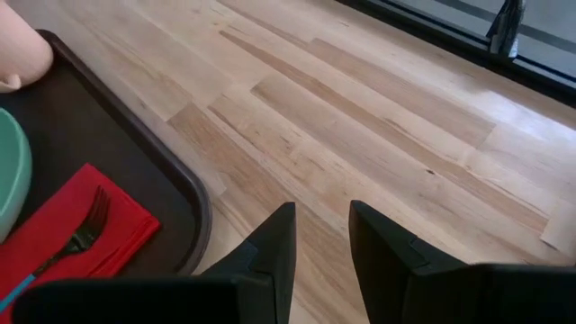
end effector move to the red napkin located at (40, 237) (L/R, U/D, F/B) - 24.7 cm left, then 10.4 cm down, then 13.1 cm forward
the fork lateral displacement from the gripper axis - 20.2 cm left
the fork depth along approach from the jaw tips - 12.7 cm
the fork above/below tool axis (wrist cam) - 10.1 cm down
